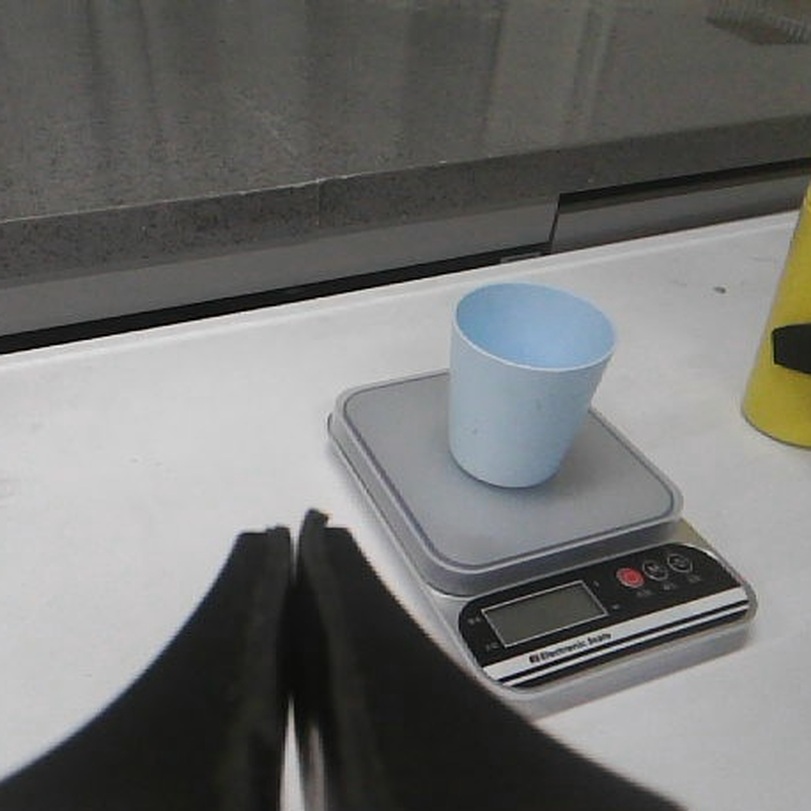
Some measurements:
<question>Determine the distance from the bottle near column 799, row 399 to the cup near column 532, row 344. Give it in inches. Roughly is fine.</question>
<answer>7 inches</answer>
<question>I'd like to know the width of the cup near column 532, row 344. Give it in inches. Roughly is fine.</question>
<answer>3 inches</answer>
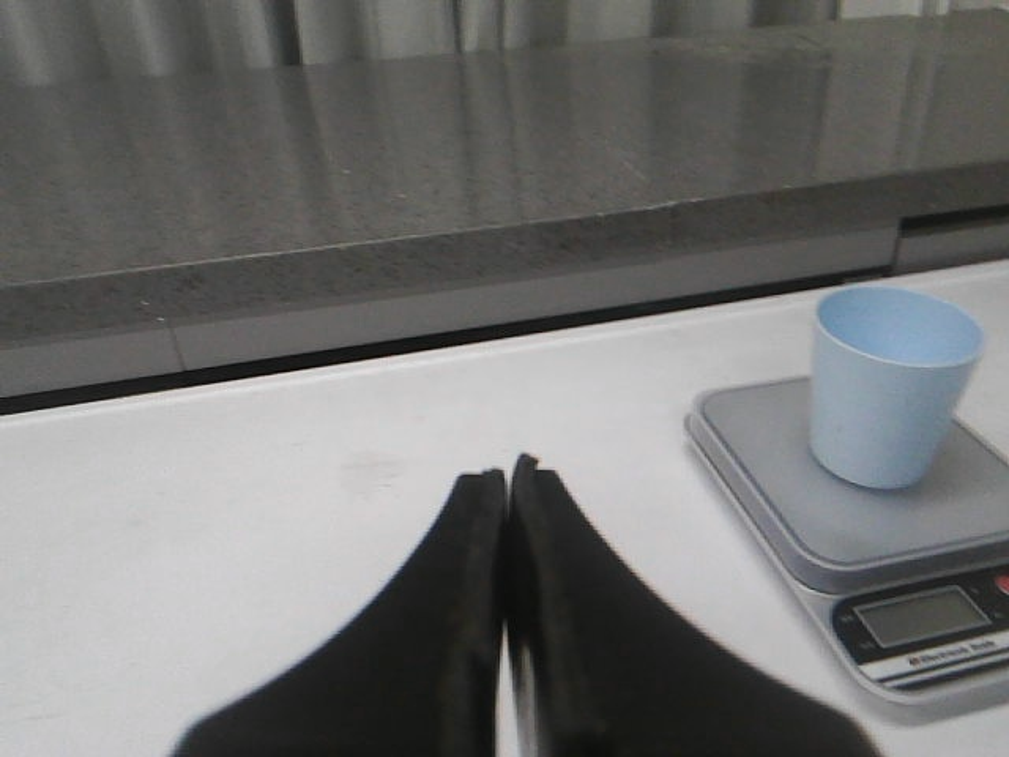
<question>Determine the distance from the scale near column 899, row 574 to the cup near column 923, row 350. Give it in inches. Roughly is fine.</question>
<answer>4 inches</answer>
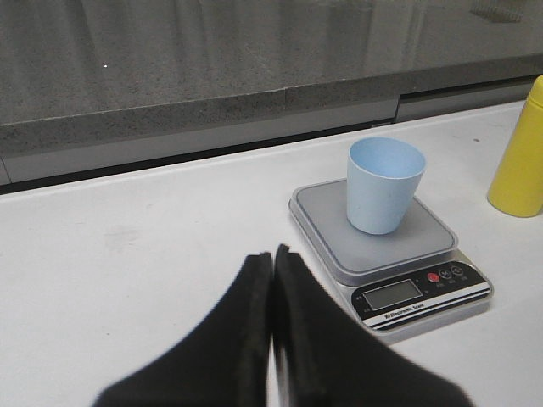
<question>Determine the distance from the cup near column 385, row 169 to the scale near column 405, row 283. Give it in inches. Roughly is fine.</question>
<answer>5 inches</answer>
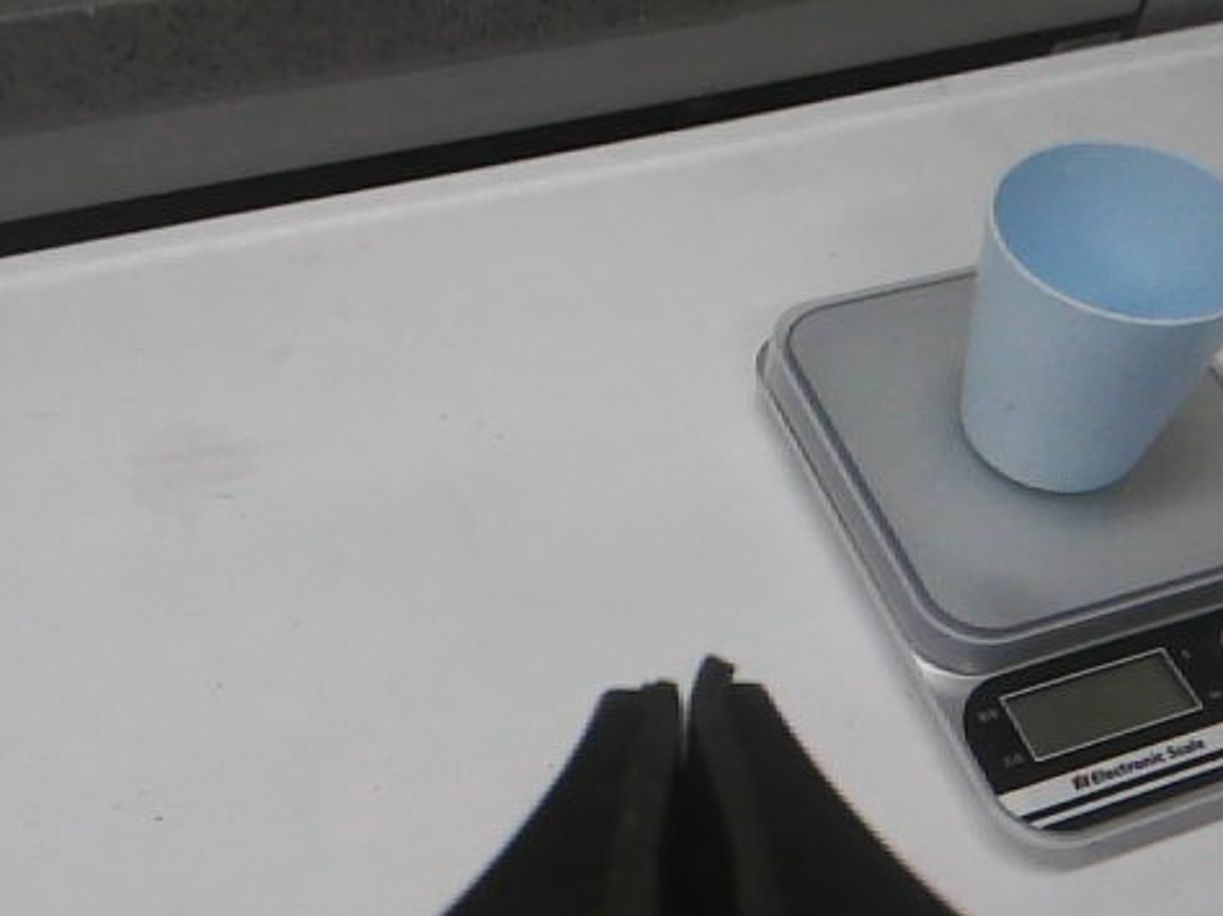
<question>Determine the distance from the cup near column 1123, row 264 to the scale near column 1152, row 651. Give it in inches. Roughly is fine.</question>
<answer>4 inches</answer>
